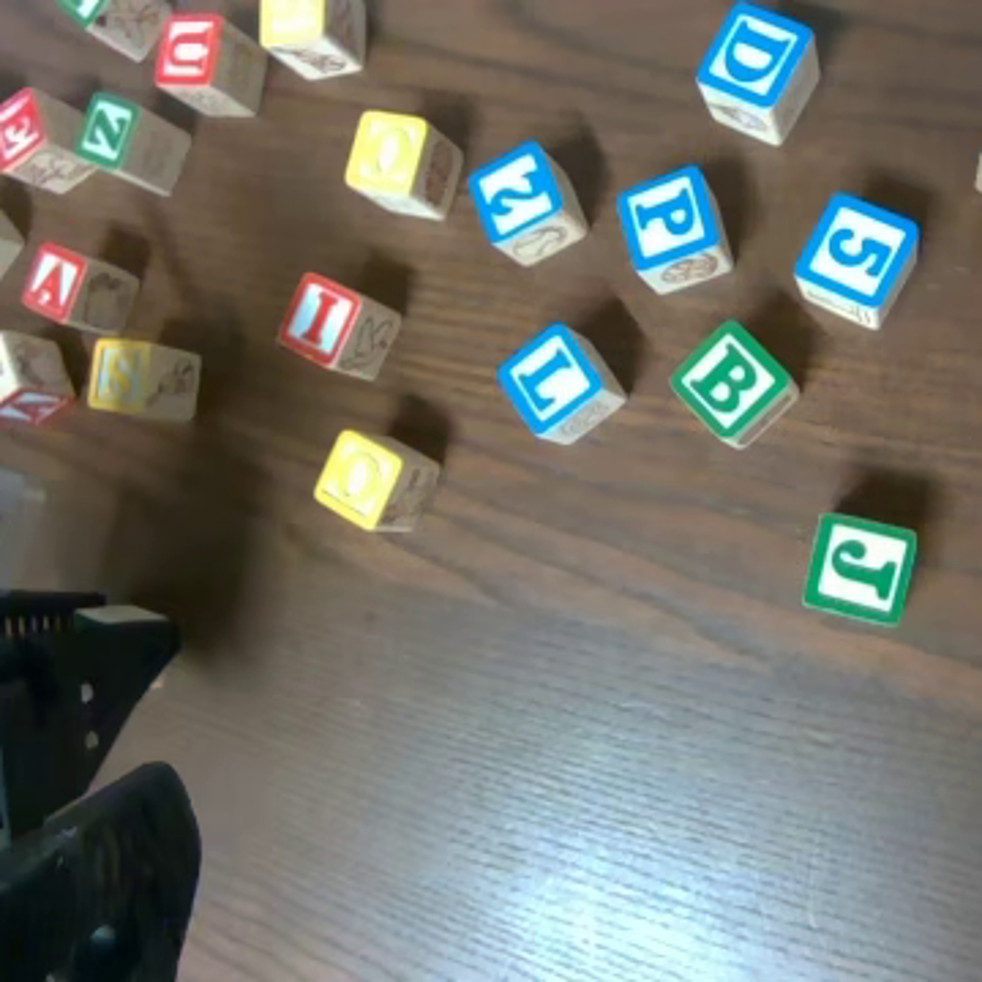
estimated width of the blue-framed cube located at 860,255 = 3.2 centimeters.
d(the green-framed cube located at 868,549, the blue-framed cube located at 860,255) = 9.3 centimeters.
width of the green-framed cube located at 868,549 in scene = 3.0 centimeters.
